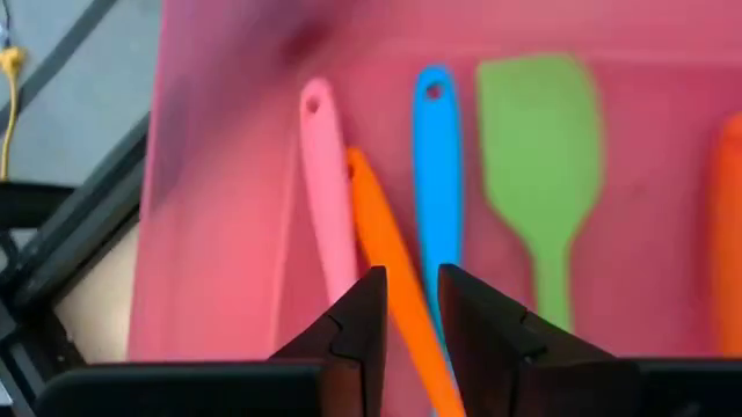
Prompt: find the forward offset of the pink tray seen at <222, 209> from the fingertips along the approach axis
Give it in mm. Just the number.
Response: 52

Prompt: What move in the plane perpendicular to the gripper's axis makes the tool tip face the pink tray seen at <222, 209> head-on in mm?
Response: left 74 and up 3

